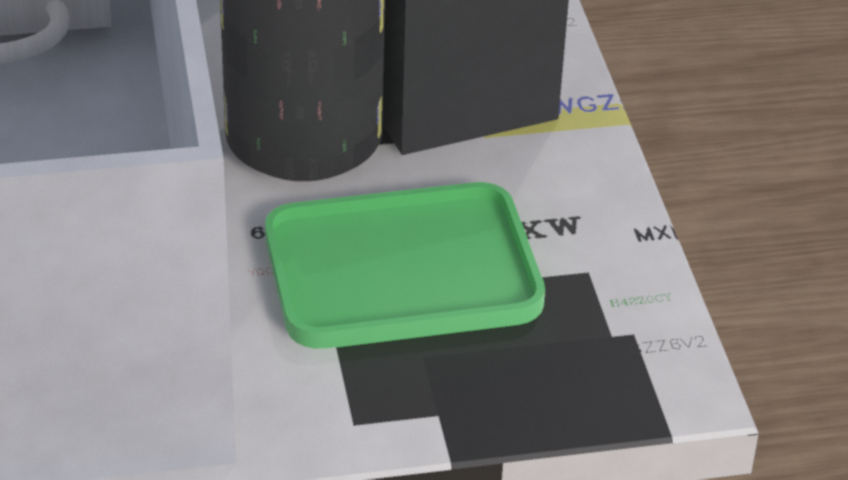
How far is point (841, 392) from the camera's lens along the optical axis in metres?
2.232

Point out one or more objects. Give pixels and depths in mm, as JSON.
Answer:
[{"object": "tray", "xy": [402, 265], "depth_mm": 1042}]

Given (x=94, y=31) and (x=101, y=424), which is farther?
(x=94, y=31)

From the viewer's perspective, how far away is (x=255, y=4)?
102.1cm

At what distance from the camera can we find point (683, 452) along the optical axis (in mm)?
971

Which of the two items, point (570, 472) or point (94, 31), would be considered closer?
point (570, 472)

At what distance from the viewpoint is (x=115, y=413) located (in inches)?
35.97

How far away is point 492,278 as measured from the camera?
1.037m

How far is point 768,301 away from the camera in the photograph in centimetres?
233.3

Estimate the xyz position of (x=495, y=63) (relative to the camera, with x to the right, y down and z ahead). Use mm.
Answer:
(36, -89, 1094)

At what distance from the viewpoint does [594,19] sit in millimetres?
2718

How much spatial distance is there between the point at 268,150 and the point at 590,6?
1706 millimetres

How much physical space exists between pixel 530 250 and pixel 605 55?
1.644 m

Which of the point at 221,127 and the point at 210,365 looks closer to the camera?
the point at 210,365

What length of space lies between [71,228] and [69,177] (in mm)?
25

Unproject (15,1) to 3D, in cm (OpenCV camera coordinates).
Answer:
(-21.2, -12.4, 113.3)

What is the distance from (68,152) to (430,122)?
0.183 metres

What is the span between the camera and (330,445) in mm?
956
